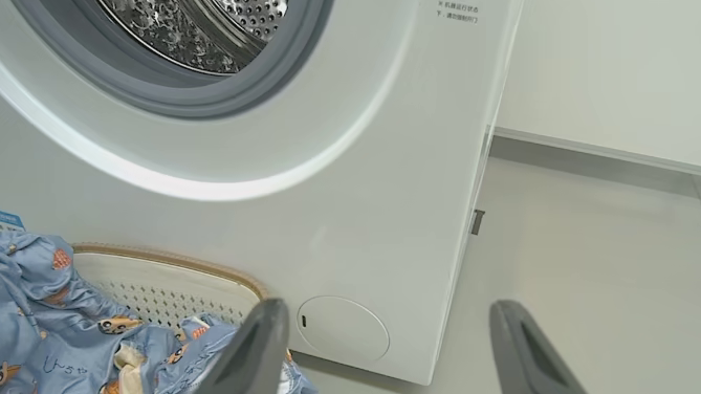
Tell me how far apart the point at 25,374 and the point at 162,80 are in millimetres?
315

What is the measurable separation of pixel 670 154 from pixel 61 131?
1.024m

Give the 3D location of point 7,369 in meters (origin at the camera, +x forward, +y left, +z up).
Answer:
(0.468, 0.322, -0.158)

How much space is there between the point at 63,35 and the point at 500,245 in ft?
2.220

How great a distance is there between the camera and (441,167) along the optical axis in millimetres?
429

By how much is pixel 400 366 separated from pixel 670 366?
39.0 centimetres

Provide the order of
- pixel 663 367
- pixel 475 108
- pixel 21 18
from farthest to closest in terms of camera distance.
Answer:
1. pixel 663 367
2. pixel 21 18
3. pixel 475 108

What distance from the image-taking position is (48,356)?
0.533 metres

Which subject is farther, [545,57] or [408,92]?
[545,57]

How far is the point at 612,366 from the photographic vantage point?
2.135 feet

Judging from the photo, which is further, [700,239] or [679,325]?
[700,239]

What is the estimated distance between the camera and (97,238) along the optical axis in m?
0.596

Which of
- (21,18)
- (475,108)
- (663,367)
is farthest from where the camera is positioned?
(663,367)

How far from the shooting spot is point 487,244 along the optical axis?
0.880m

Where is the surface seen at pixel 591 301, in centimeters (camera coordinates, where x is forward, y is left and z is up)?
(76.2, -37.0, -15.3)

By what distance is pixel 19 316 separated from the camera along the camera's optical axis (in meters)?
0.501

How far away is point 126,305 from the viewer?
60.3 cm

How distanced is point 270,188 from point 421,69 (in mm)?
177

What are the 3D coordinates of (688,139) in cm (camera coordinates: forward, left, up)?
(98.8, -64.4, 11.2)

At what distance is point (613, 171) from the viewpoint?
114.7 cm

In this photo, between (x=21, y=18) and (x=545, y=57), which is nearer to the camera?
(x=21, y=18)

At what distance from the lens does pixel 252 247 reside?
20.95 inches

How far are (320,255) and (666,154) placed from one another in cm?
83.2
